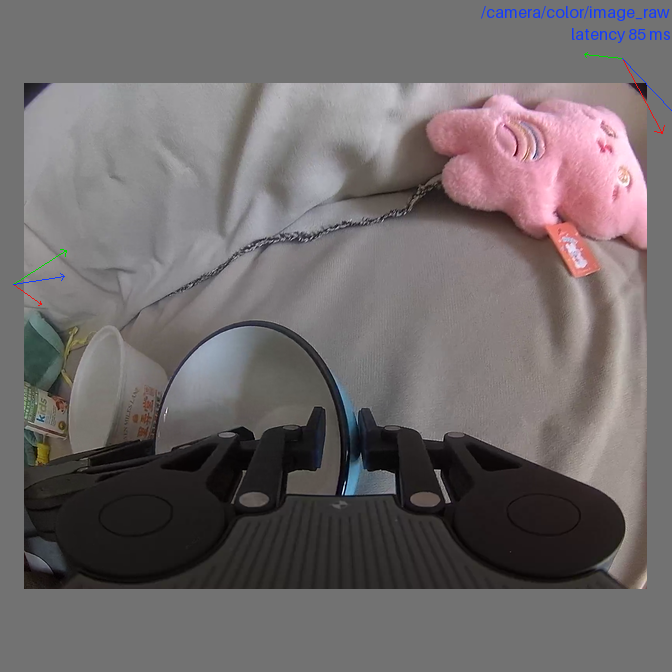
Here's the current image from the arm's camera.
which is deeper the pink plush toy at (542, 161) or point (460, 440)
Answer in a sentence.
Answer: The pink plush toy at (542, 161), it's more distant.
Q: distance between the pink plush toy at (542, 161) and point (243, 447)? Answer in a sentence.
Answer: It's about 0.271 m.
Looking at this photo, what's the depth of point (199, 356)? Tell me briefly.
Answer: Roughly 0.170 m from the viewpoint.
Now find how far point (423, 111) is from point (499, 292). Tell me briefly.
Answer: Around 0.179 m, point to point.
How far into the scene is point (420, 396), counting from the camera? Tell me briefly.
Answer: Maybe 0.188 m.
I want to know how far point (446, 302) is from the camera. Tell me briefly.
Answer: Close to 0.207 m.
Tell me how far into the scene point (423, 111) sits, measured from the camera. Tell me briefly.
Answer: Roughly 0.193 m from the viewpoint.
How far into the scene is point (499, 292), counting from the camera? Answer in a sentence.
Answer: That's 0.196 m.
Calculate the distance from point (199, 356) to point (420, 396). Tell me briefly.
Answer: Straight line: 0.146 m.
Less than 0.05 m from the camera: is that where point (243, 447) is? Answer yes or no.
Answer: no
